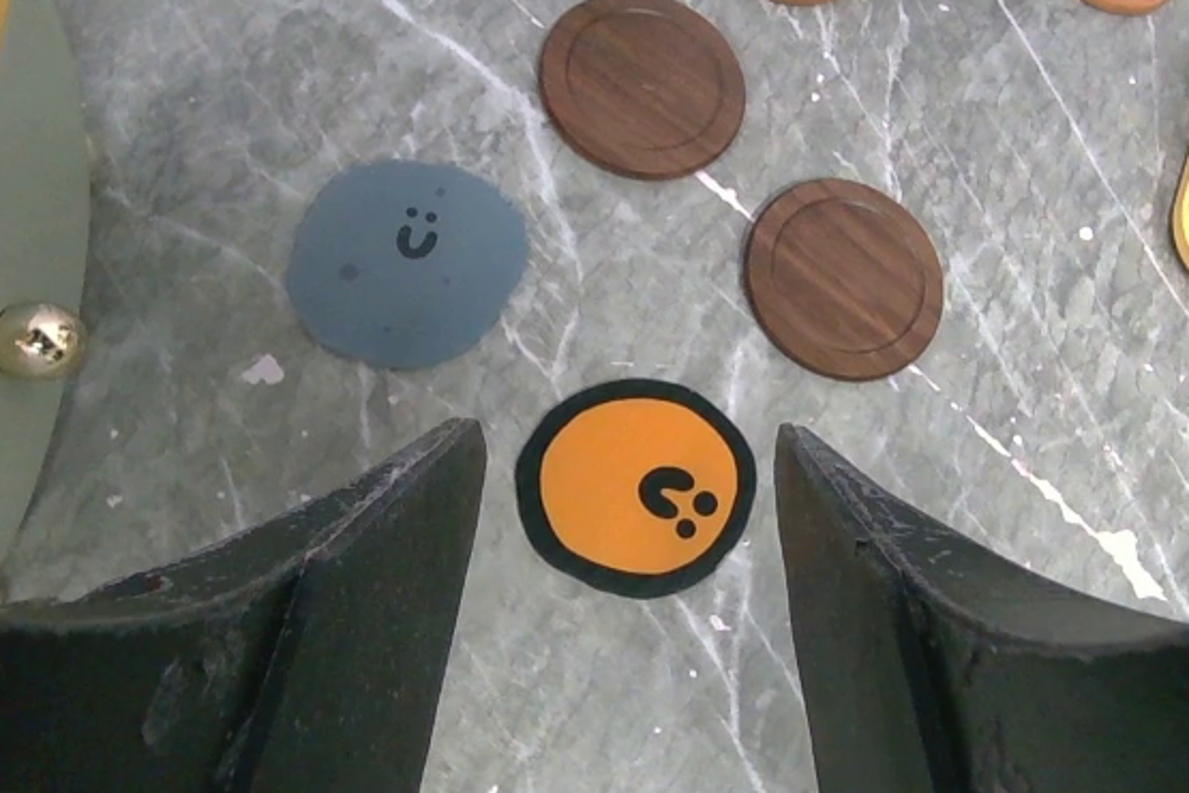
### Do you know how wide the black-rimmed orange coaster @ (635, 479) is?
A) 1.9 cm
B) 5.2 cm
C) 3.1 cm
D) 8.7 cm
D

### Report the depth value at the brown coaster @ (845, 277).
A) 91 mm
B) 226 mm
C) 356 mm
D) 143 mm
C

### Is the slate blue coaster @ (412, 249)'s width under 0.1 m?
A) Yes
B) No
A

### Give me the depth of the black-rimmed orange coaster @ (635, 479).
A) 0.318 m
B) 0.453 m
A

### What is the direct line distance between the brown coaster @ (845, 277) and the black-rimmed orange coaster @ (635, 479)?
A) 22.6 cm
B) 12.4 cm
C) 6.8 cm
B

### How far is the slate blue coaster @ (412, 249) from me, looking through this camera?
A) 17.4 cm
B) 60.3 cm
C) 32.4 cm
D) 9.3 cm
C

